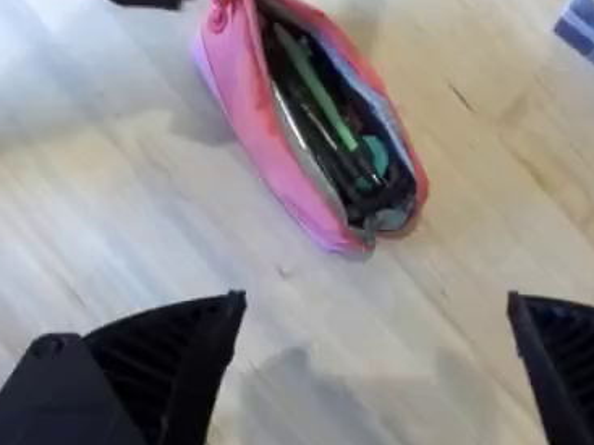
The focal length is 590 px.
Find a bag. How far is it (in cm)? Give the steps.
Location: (237, 91)
Edge pixels: (240, 140), (371, 67)
Apparent span = sqrt((371 - 240)^2 + (140 - 67)^2) = 150 px
Real span ≈ 11.2 cm
Distance from the camera = focal length * real span / apparent span = 590 * 11.2 / 150 = 44.1 cm
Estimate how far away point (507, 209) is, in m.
0.495
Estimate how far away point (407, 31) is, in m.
0.507
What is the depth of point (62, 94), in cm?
46.7
